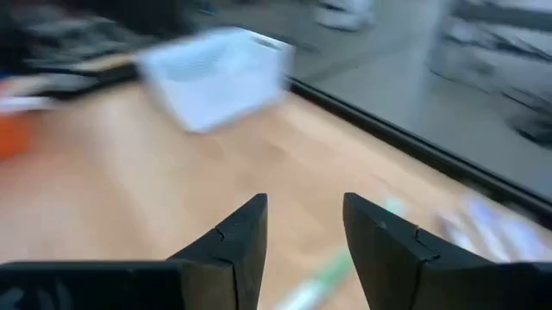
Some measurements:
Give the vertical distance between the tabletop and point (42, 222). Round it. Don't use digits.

zero inches

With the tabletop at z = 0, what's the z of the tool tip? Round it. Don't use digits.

six inches

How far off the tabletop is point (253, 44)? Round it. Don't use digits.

three inches

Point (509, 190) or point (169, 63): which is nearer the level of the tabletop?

point (509, 190)

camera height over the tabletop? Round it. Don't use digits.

nine inches

